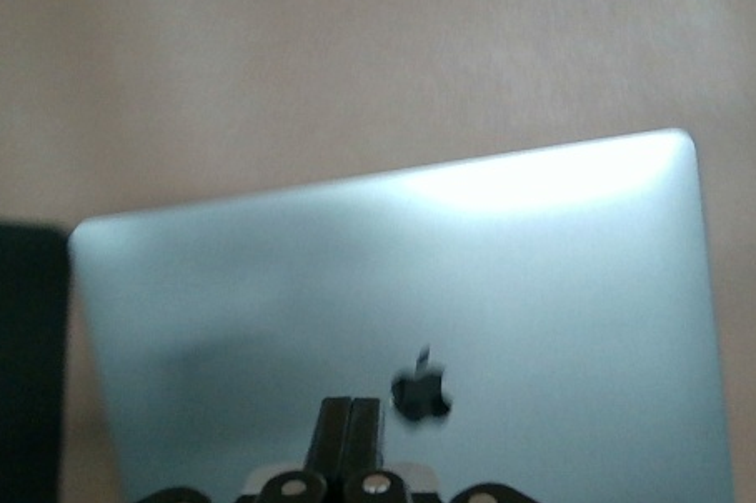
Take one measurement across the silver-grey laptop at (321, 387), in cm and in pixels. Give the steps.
Physical size ≈ 30.4 cm
Edges: (108, 420), (714, 328)
Size in the image = √((714 − 108)² + (420 − 328)²) = 613 px
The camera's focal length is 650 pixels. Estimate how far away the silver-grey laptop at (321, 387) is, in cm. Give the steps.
Distance = focal length × physical size / size in the image = 650 × 30.4 / 613 = 32.2 cm
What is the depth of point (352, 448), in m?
0.134
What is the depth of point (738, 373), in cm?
33.0
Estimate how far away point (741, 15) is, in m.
0.316
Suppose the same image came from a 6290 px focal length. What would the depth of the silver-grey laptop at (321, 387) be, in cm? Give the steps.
Distance = focal length × physical size / size in the image = 6290 × 30.4 / 613 = 311.9 cm
